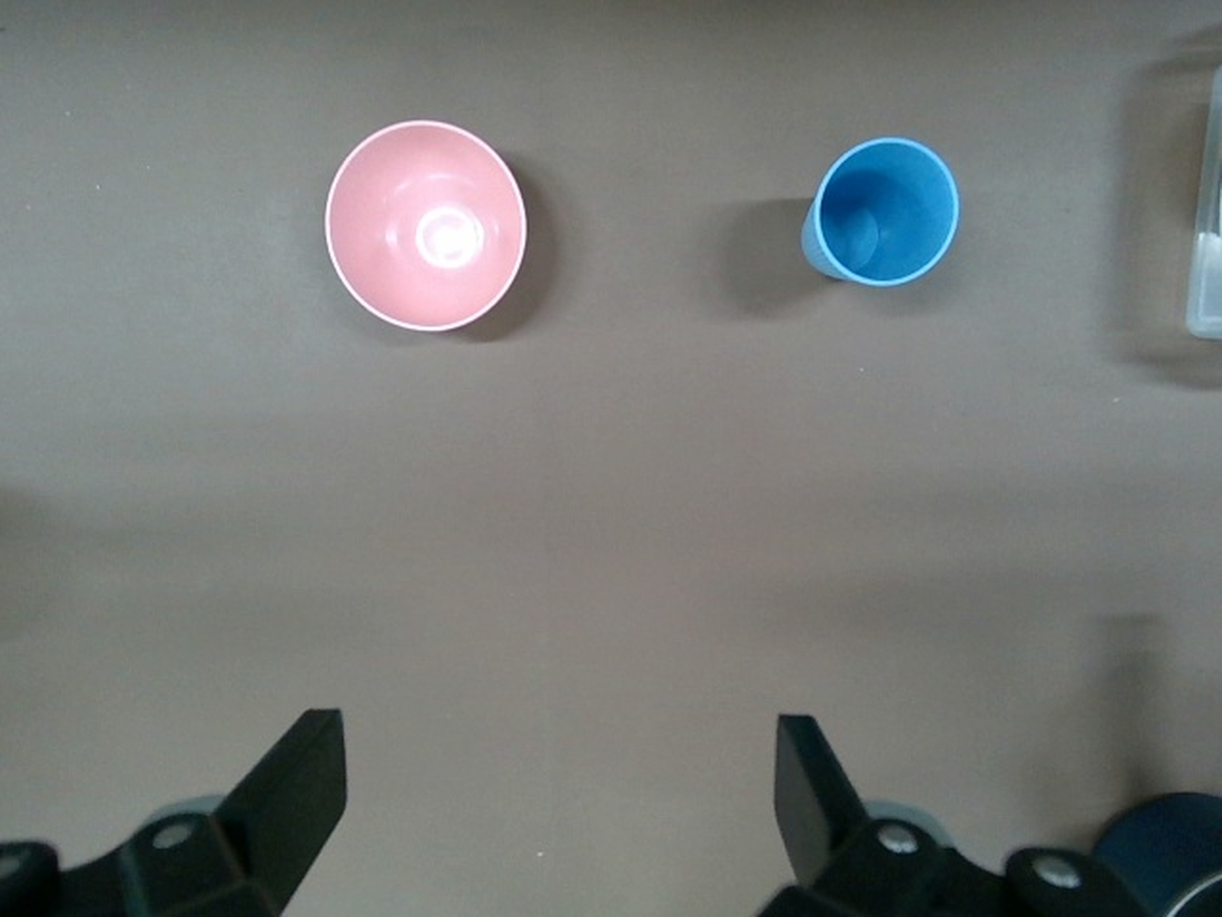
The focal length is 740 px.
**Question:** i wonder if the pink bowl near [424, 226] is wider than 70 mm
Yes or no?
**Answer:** yes

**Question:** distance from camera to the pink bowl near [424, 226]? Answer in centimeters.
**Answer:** approximately 53.1 cm

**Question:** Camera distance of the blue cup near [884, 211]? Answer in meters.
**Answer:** approximately 0.504 m

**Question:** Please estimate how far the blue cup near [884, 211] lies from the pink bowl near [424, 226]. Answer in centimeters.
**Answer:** approximately 32.3 cm

